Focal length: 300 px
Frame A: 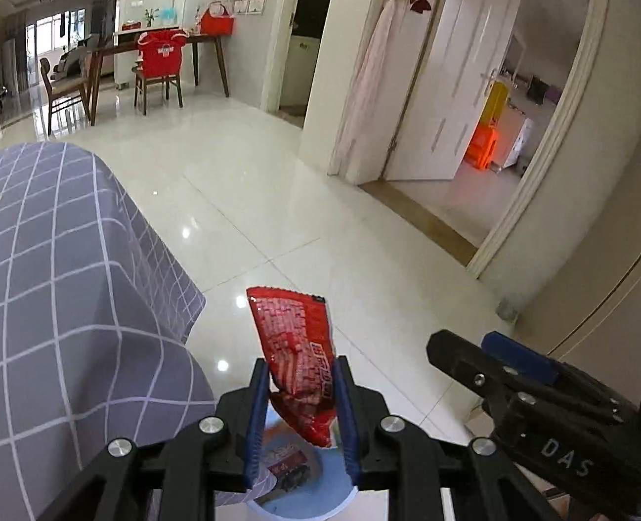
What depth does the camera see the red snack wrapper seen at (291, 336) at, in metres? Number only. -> 0.12
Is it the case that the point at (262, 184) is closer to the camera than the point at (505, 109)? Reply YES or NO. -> YES
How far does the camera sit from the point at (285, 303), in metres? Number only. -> 0.13
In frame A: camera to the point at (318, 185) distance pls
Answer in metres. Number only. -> 1.64
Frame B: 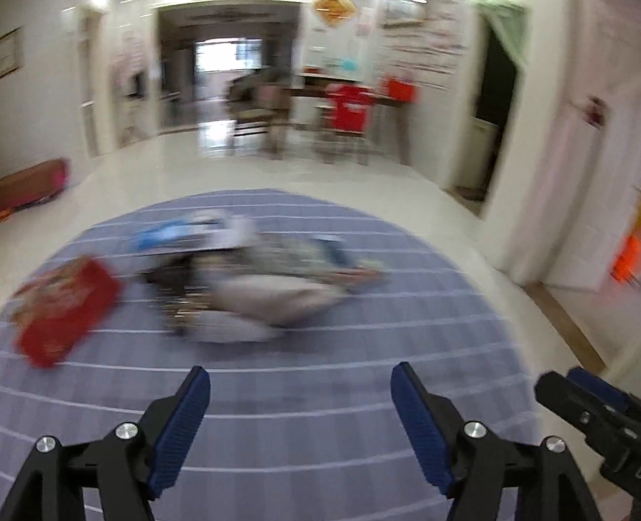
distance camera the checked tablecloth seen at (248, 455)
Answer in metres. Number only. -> 0.14
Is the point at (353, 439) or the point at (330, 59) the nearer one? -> point at (353, 439)
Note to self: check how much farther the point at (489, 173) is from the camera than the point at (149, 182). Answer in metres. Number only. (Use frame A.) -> 1.48
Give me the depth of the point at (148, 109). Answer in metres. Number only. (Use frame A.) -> 2.26
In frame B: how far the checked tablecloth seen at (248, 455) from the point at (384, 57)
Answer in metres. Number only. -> 4.05
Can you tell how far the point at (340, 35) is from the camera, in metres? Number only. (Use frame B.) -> 3.48
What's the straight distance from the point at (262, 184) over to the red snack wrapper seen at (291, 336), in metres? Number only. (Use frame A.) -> 1.50
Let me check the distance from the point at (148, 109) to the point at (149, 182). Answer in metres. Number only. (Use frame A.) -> 1.53
